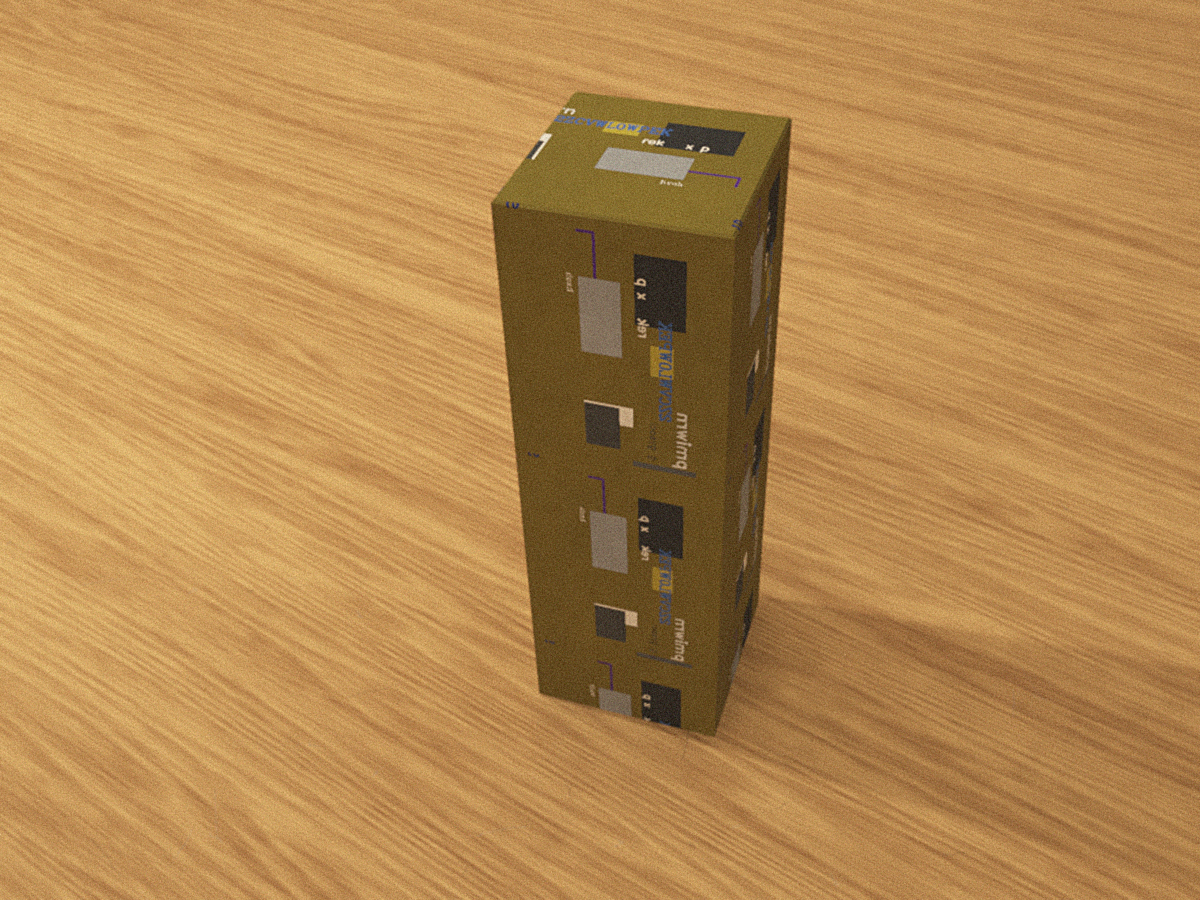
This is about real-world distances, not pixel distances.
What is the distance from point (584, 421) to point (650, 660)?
0.344 feet

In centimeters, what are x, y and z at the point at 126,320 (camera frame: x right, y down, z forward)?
(-24.5, -6.7, 68.1)

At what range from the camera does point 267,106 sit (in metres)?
0.859

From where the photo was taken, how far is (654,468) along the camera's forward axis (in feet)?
1.297

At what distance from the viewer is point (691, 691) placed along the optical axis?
1.504 feet

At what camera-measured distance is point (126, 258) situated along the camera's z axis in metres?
0.726

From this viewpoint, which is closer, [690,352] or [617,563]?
[690,352]

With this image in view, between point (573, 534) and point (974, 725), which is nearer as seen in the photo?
point (573, 534)

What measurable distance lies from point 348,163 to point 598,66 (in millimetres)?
196

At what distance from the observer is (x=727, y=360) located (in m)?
0.360

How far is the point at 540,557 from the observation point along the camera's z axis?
17.26 inches

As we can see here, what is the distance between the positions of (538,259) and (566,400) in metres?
0.048

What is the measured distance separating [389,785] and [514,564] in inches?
4.44

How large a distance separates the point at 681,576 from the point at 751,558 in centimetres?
6.1

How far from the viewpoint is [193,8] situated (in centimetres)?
98.5

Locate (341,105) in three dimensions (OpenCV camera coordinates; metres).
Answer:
(-0.168, -0.224, 0.857)

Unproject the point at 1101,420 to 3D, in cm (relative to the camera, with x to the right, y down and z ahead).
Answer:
(22.7, -1.3, 59.6)

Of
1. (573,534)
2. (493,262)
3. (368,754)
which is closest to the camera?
(573,534)

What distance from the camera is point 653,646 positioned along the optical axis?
0.449 meters

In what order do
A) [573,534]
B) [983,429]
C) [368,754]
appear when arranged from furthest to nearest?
[983,429], [368,754], [573,534]

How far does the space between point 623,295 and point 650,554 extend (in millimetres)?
99

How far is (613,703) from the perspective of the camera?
478mm
